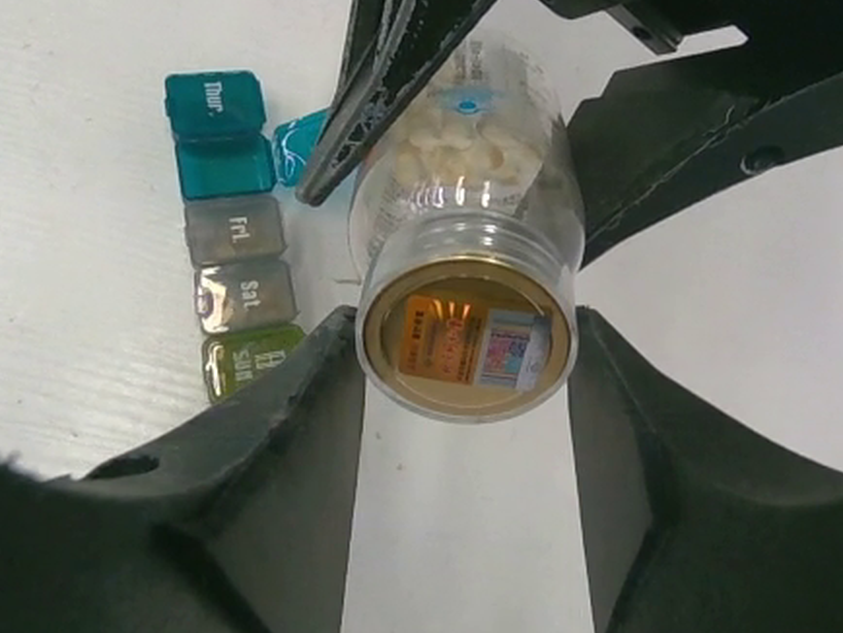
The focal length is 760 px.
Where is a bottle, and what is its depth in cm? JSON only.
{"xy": [467, 233], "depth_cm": 12.7}
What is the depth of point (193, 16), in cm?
35.6
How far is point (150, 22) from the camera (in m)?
0.348
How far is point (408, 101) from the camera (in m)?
0.156
